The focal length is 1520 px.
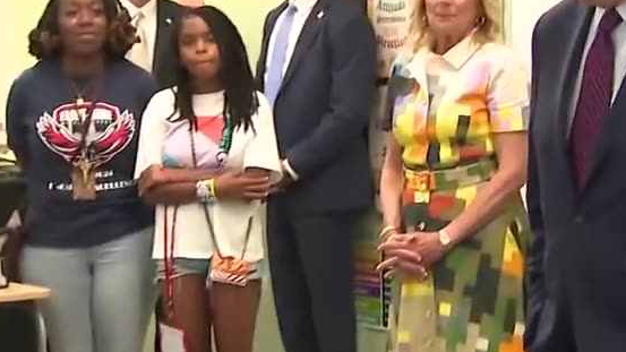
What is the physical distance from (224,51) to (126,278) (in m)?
0.76

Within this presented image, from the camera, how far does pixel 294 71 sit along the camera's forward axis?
4801 millimetres

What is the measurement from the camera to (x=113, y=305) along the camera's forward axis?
459cm

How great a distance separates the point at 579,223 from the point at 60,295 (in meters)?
2.55

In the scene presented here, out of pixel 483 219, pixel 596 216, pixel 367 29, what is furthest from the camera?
pixel 367 29

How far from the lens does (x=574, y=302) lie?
235 cm

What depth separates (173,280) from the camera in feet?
15.3

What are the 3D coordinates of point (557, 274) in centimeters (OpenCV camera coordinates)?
(38, 15, 239)

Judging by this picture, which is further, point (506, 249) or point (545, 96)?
point (506, 249)

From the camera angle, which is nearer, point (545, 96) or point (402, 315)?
point (545, 96)

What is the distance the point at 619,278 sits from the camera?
2.28 metres

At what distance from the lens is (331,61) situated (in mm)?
4776

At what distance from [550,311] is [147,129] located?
243cm

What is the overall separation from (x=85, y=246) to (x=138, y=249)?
0.54ft

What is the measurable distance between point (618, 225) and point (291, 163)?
2448 mm

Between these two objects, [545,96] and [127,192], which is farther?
[127,192]

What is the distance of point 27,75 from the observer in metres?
4.73

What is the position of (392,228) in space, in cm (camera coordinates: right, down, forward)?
(22, 15, 429)

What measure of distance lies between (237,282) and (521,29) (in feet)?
3.77

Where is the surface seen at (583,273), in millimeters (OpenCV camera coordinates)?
(412, 148, 2325)

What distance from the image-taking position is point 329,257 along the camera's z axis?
4748 mm

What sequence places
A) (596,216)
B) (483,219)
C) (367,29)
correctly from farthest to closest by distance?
(367,29) → (483,219) → (596,216)

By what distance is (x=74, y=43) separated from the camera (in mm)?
4654
